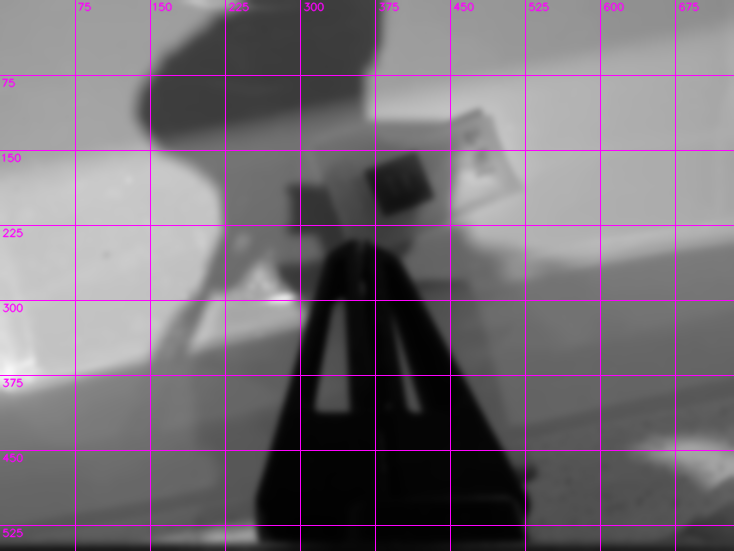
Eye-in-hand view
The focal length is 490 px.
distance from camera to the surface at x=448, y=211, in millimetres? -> 264 mm
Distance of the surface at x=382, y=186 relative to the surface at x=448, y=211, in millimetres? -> 38 mm
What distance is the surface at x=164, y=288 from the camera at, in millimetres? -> 270 mm
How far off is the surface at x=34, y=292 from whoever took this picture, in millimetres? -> 256 mm
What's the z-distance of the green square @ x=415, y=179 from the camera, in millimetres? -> 253 mm
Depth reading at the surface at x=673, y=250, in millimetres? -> 293 mm
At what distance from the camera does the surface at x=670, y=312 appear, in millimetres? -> 255 mm
